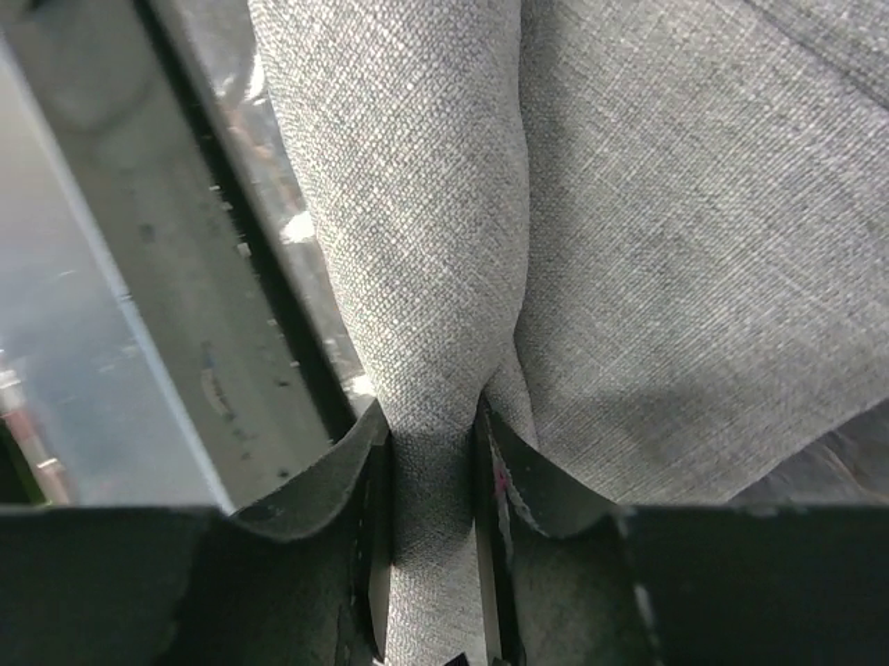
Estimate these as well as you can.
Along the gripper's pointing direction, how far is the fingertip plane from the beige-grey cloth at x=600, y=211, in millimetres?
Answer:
13 millimetres
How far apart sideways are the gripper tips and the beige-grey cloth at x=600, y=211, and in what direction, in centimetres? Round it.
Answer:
right: 4 centimetres
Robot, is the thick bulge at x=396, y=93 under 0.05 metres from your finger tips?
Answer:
no
